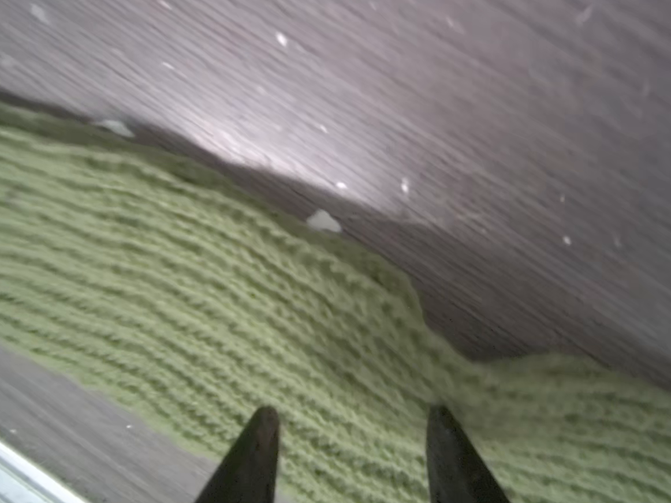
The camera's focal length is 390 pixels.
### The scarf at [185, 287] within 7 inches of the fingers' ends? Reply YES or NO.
YES

